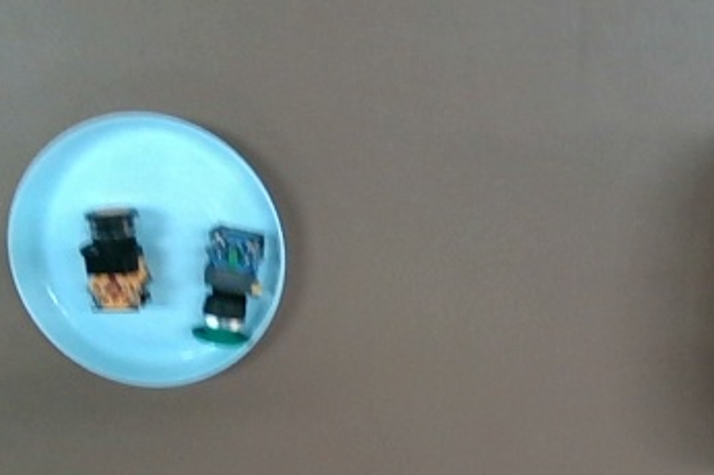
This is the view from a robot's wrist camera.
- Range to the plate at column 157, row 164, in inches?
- I'd estimate 21.2 in.
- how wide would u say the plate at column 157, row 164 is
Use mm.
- Just about 184 mm.
